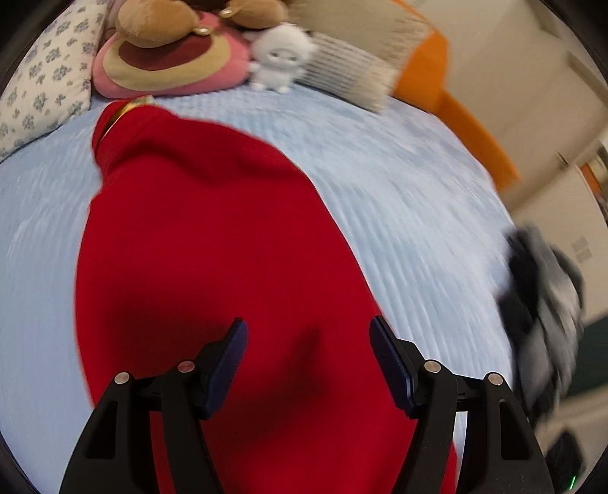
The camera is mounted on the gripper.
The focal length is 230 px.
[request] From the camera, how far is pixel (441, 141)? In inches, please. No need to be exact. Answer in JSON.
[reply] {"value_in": 25}
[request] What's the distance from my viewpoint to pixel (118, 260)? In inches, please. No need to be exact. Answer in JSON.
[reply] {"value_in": 5}
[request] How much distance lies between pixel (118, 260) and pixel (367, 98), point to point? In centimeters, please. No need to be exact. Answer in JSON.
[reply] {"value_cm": 64}
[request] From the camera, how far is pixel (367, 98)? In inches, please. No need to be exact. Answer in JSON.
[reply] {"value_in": 19}
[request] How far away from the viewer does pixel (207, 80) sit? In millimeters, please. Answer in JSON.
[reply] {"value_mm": 302}
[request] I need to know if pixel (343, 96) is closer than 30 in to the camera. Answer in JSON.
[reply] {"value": true}
